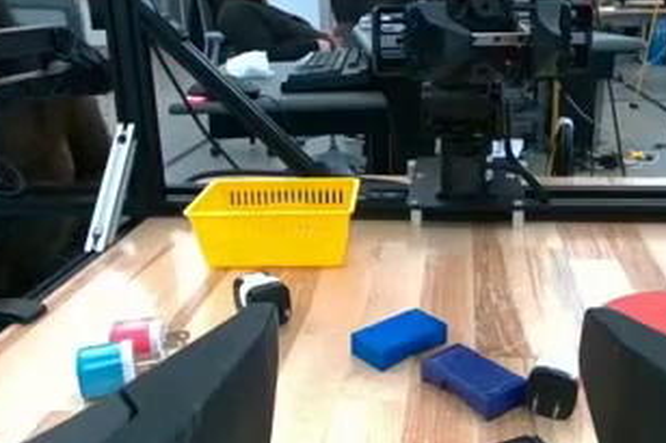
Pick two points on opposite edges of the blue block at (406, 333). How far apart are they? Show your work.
True span ≈ 6.2 cm
Edges: (359, 355), (436, 320)
Apparent span = √((436 - 359)² + (355 - 320)²) = 85 px
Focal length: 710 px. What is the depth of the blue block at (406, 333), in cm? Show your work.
Distance from the camera = focal length · true span / apparent span = 710 · 6.2 / 85 = 51.8 cm
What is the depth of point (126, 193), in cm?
77.9
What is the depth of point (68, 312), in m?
0.575
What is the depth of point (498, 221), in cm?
75.3
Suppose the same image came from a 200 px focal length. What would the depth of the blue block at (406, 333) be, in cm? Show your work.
Distance from the camera = focal length · true span / apparent span = 200 · 6.2 / 85 = 14.6 cm
